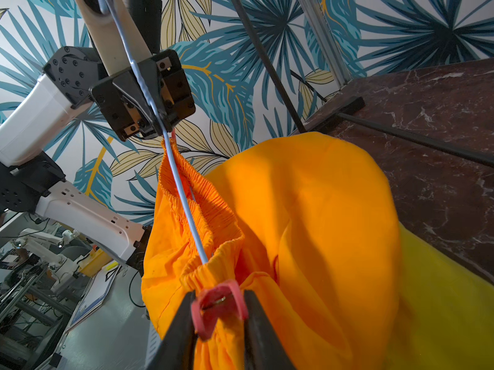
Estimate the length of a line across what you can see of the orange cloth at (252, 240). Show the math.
Actual size ≈ 25.1 cm
Edges: (154, 224), (399, 266)
Apparent size = √((399 − 154)² + (266 − 224)²) = 249 px
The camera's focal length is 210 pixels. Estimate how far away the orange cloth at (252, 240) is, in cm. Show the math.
Depth = focal length × actual size / apparent size = 210 × 25.1 / 249 = 21.2 cm
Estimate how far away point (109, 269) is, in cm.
88.5
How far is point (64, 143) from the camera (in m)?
0.663
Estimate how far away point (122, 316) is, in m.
0.575
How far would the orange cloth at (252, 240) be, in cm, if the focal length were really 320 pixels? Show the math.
Depth = focal length × actual size / apparent size = 320 × 25.1 / 249 = 32.3 cm
